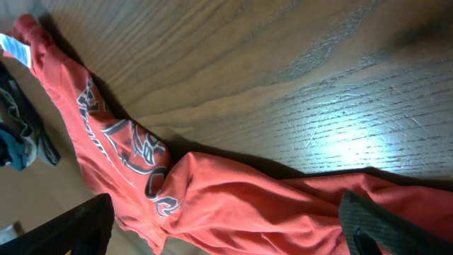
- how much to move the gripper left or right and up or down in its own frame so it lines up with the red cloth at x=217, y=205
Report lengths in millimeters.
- left by 8 mm, down by 107 mm
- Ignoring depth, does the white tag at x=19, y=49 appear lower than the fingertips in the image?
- no
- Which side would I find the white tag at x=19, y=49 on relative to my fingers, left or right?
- left
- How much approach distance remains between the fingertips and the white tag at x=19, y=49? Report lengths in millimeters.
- approximately 237 mm
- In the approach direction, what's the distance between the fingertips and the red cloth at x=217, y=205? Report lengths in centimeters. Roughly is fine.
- approximately 12 cm
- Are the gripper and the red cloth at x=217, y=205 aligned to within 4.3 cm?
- no
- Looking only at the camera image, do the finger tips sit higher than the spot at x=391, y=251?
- yes
